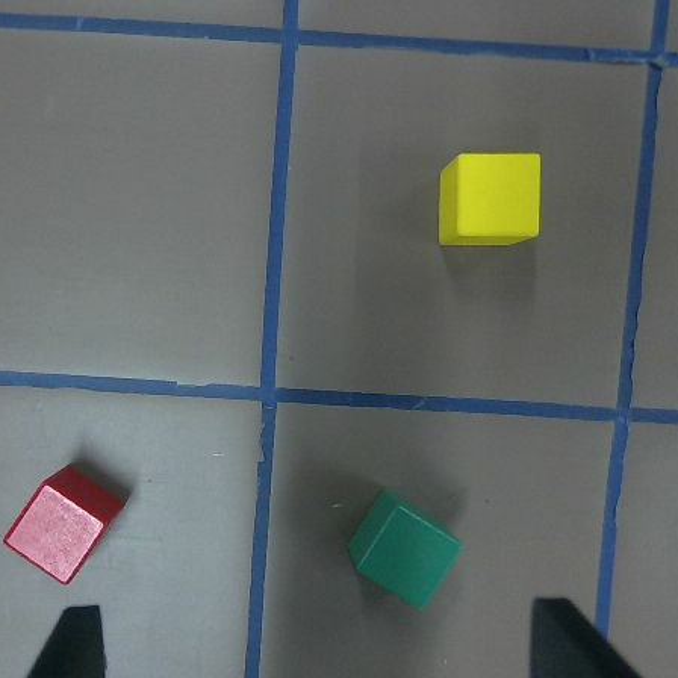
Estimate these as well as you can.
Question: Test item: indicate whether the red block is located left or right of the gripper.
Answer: The red block? left.

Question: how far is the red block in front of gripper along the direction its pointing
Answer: Still 26.3 cm.

